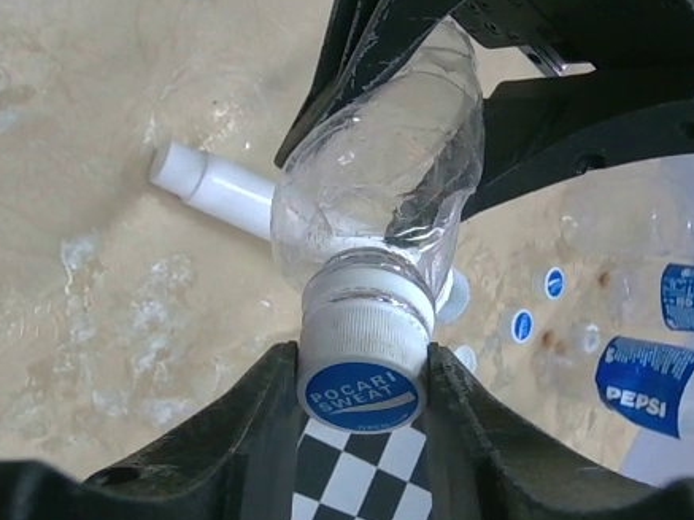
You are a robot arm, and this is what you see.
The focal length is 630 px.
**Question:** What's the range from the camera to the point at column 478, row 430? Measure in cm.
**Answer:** The point at column 478, row 430 sits about 9.0 cm away.

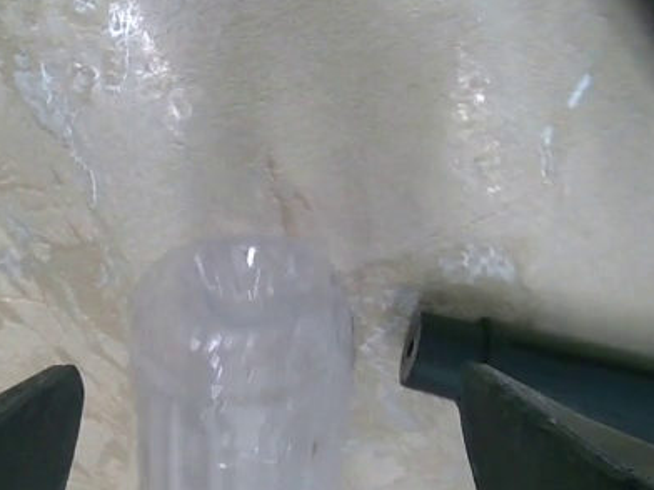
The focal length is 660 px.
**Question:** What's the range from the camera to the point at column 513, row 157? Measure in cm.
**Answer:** The point at column 513, row 157 sits about 19.8 cm away.

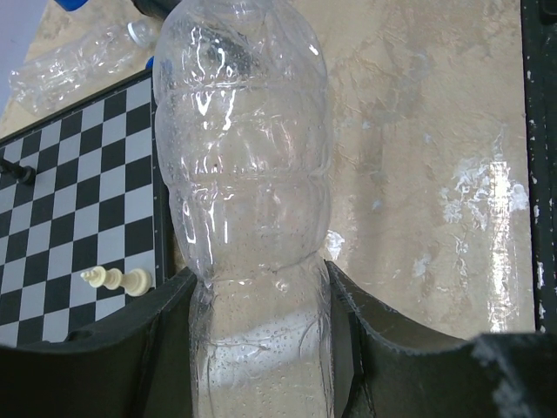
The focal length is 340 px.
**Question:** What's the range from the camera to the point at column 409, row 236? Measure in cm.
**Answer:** The point at column 409, row 236 sits about 26.5 cm away.

